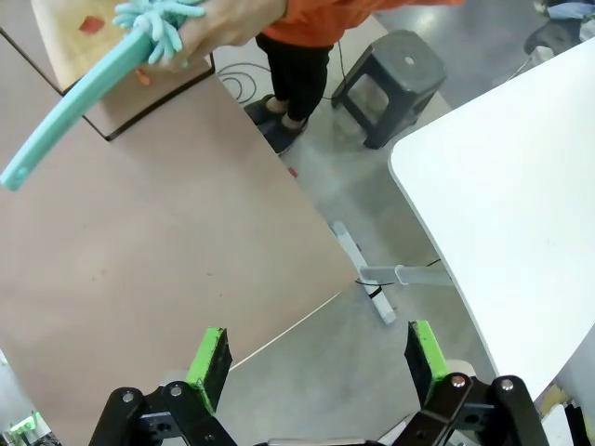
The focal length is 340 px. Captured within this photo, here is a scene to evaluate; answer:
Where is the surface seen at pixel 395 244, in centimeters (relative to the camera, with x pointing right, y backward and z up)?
(43.2, -140.6, -5.8)

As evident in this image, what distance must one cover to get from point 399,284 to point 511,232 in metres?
0.90

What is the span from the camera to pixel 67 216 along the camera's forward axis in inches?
17.49

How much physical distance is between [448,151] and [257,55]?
4.092 feet

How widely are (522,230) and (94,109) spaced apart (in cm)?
79.6

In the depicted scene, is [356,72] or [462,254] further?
[356,72]

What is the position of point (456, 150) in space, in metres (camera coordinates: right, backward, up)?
(0.283, -0.533, 0.142)

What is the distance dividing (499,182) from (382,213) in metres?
0.88

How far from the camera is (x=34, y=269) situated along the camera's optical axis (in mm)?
427

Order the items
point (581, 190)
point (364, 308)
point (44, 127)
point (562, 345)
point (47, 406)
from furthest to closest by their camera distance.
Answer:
point (364, 308)
point (581, 190)
point (562, 345)
point (47, 406)
point (44, 127)

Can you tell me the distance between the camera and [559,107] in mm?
590

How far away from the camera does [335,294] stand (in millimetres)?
477

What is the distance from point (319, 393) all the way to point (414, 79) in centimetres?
130.3

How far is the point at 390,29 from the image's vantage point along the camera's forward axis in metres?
1.54

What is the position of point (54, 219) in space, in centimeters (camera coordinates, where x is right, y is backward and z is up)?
(-38.8, -44.1, 1.9)

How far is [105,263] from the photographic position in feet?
1.46

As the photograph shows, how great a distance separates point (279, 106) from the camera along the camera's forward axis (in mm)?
1285

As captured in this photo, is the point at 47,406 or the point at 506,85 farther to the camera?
the point at 506,85

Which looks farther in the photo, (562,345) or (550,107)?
(550,107)

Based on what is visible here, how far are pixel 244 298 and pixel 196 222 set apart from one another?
129 mm

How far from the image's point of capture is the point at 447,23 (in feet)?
5.23

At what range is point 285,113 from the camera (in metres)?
1.30

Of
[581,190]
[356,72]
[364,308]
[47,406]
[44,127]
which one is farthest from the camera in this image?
[364,308]
